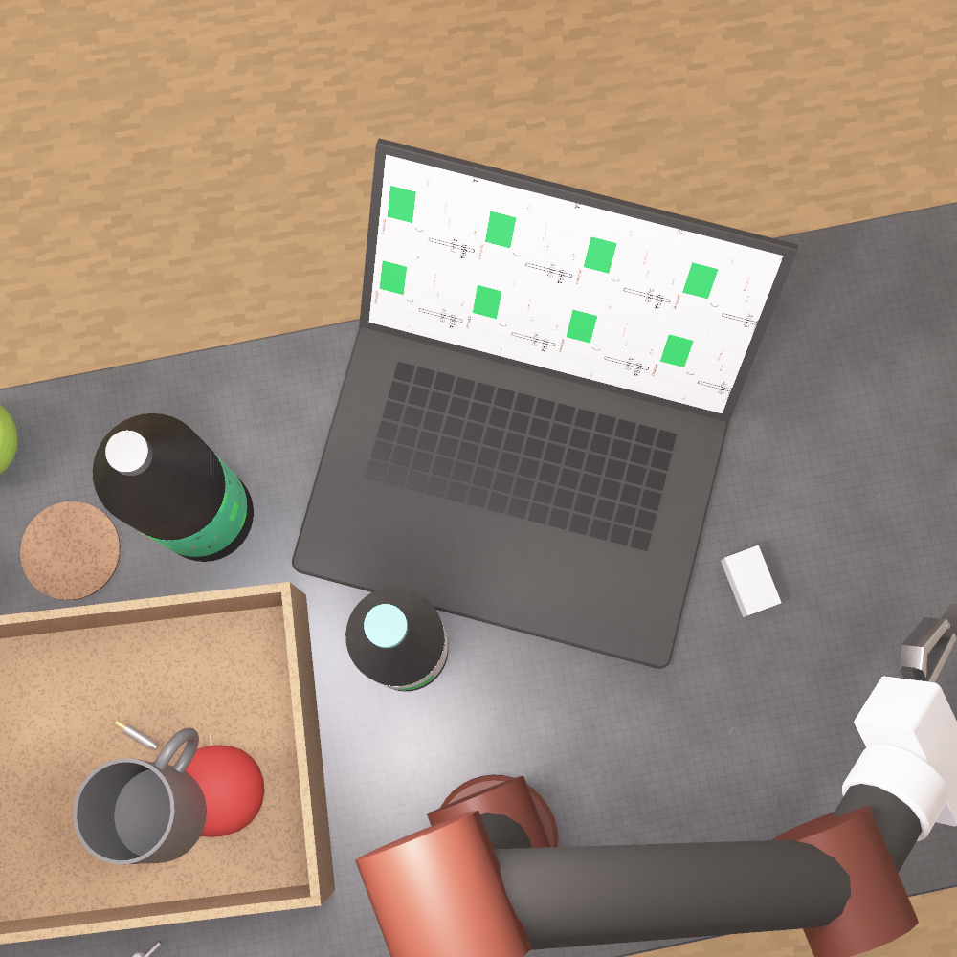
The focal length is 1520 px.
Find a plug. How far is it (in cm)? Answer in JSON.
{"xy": [137, 735], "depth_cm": 133.5}
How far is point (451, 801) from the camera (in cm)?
130.3
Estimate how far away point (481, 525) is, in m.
1.366
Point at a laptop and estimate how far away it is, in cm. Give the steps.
Pixel: (536, 402)
Edges: (478, 620), (588, 191)
Size in pixels = √((588 - 478)² + (620 - 191)²) = 443 px
Real size ≈ 39.1 cm
Distance = focal length · real size / size in pixels = 1520 · 39.1 / 443 = 134.2 cm
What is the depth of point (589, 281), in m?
1.289
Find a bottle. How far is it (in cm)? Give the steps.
Pixel: (172, 487)
Edges: (135, 528), (212, 450)
Size in pixels = √((212 - 135)² + (528 - 450)²) = 110 px
Real size ≈ 8.2 cm
Distance = focal length · real size / size in pixels = 1520 · 8.2 / 110 = 113.3 cm
